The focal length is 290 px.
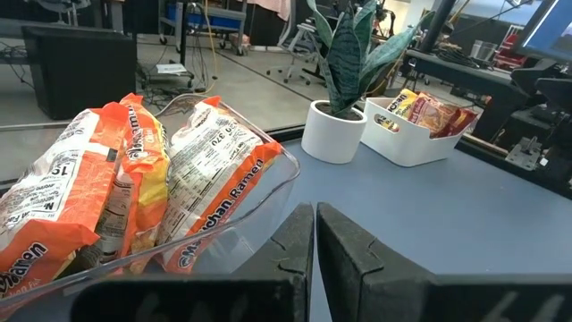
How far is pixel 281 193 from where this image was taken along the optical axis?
0.211 m

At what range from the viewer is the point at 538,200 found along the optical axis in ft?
1.636

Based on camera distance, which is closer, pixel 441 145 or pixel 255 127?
pixel 255 127

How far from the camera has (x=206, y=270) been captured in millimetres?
239

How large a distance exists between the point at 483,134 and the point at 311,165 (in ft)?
2.766

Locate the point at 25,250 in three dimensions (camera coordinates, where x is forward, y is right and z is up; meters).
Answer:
(0.132, -0.121, -0.040)

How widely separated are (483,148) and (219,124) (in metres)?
0.660

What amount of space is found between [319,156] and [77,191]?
1.162ft

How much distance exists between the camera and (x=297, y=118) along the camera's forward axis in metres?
2.979

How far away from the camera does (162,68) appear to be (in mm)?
2980

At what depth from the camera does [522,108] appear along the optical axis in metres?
0.917

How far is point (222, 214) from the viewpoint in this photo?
0.225 m

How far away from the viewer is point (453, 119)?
0.534 m

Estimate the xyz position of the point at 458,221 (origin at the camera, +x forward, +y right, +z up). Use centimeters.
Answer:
(39.0, 23.0, -7.8)

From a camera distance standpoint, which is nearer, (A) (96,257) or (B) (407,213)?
(A) (96,257)

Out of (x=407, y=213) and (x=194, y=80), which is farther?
(x=194, y=80)

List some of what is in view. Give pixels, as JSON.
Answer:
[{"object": "clear bin", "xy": [259, 193]}]

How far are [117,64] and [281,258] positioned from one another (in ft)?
7.930
